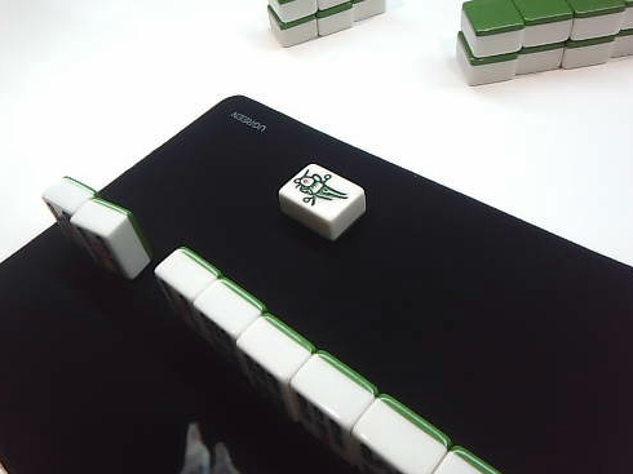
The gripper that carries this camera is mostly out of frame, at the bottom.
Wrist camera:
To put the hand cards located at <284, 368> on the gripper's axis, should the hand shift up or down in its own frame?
In gripper coordinates, the vertical direction toward the hand cards located at <284, 368> is down.
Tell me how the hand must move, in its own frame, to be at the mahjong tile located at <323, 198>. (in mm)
It's 39 mm to the right, 87 mm down and 245 mm forward in the gripper's frame.
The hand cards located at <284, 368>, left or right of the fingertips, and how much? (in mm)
Just about 15 mm to the right.
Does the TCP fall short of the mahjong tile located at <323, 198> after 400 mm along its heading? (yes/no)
No.
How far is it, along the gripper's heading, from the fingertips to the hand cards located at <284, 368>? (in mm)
Something like 122 mm.
